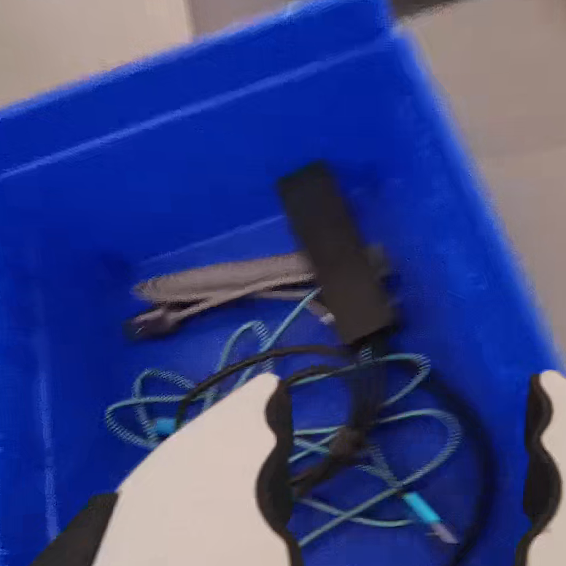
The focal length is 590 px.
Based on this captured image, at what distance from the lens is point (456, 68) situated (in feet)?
1.293

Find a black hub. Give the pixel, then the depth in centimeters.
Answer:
(332, 243), 31.0 centimeters

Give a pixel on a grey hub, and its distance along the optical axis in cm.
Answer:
(215, 287), 33.6 cm

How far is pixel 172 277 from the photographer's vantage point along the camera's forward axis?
13.58 inches

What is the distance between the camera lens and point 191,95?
1.032 ft

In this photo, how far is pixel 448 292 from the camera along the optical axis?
300 millimetres

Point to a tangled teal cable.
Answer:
[381, 478]

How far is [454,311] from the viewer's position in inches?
11.55

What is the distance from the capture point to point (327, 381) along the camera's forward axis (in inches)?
11.82

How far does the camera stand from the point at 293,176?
34.1 cm

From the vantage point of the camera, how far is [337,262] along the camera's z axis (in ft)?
0.997
